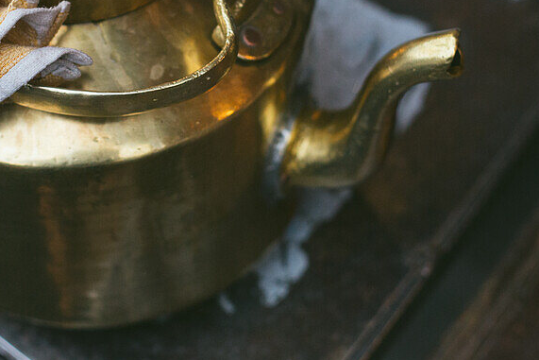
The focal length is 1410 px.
How far back from the lens is the brass teapot at <158, 69>? I need it in m. Answer in JSON.
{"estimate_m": 0.665}

Camera-to-teapot spout at <365, 116> range? I need it in m. Answer in JSON.
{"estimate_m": 0.724}

